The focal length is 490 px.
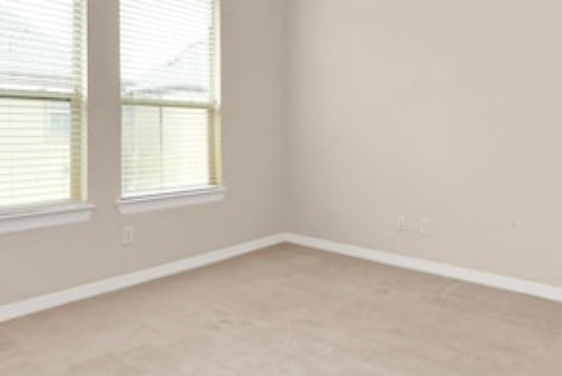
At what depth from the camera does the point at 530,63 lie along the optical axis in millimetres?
3213

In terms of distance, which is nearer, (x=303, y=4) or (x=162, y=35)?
(x=162, y=35)

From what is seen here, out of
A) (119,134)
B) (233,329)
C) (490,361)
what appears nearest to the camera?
(490,361)

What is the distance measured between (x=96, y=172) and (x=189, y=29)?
4.73 ft

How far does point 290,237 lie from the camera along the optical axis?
5160 millimetres

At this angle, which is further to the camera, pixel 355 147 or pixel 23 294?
pixel 355 147

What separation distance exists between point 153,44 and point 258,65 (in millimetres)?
1146

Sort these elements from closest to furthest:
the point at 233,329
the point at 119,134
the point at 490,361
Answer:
the point at 490,361 < the point at 233,329 < the point at 119,134

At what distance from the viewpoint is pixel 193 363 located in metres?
2.65

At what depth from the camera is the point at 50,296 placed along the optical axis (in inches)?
139

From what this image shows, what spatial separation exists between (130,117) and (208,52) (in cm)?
98

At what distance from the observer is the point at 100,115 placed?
3.64 m

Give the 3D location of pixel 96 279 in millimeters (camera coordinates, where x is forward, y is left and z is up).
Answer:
(3756, 1284, -617)

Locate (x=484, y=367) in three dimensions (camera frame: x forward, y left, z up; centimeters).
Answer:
(244, -103, -88)

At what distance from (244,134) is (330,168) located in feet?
2.92

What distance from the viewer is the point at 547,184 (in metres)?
3.25

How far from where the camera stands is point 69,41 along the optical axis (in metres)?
3.45

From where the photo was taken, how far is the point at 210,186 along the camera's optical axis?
14.7 feet

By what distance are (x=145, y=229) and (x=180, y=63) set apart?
54.7 inches

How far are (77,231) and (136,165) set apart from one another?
648 millimetres

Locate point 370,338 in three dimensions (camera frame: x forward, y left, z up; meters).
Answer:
(2.85, -0.53, -0.84)

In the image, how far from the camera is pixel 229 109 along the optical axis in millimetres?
4570

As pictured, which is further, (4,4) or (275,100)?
(275,100)
